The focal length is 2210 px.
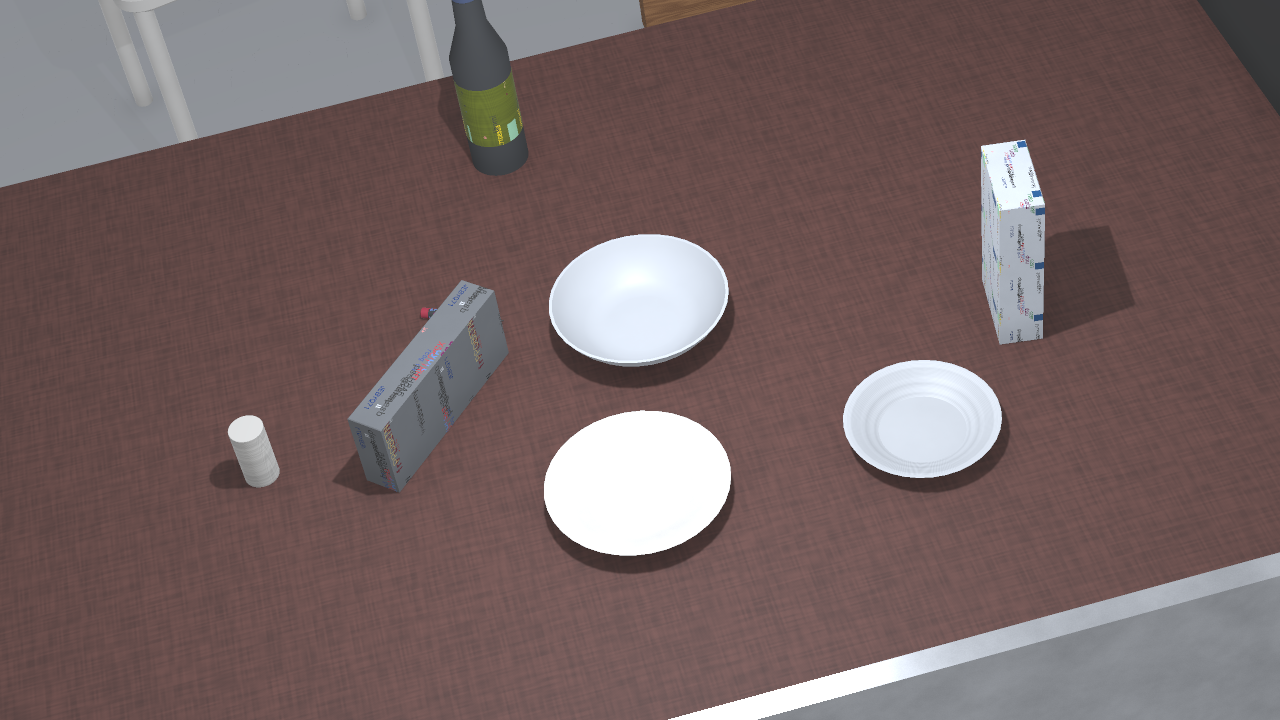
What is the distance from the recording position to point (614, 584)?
6.315ft

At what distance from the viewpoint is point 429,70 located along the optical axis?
10.866 ft

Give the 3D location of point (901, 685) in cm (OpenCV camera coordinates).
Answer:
(19.0, 23.7, 160.9)

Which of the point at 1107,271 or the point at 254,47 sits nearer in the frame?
the point at 1107,271

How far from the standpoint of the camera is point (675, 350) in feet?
6.878

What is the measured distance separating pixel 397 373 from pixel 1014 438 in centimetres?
56.0

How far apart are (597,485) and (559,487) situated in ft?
0.118

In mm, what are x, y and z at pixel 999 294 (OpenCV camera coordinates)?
(328, -60, 2016)

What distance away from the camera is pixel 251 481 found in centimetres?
204.8

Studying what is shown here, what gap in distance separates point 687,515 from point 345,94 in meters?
1.750

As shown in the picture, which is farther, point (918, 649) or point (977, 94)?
point (977, 94)

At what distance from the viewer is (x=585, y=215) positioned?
225.5cm

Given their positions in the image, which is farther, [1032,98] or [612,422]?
[1032,98]

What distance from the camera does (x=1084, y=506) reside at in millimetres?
1922

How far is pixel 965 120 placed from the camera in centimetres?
228.5

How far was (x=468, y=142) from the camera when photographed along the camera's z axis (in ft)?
7.564

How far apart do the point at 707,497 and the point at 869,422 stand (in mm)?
168

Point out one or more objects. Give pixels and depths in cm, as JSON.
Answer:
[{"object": "cylinder", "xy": [253, 451], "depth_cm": 201.7}, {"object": "bowl", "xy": [638, 299], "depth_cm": 215.6}]
